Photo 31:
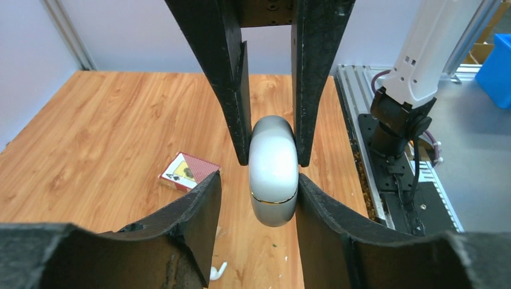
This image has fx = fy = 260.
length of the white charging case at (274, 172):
0.05 m.
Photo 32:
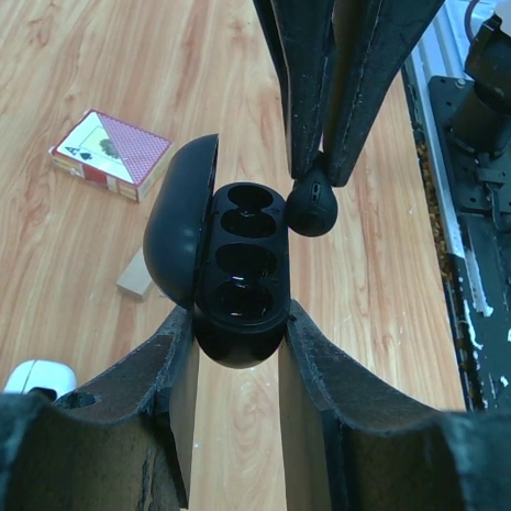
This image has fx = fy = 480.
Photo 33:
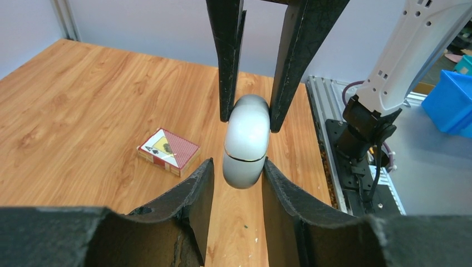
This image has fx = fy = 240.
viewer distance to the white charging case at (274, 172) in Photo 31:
0.11 m.
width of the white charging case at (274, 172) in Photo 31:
0.02 m.
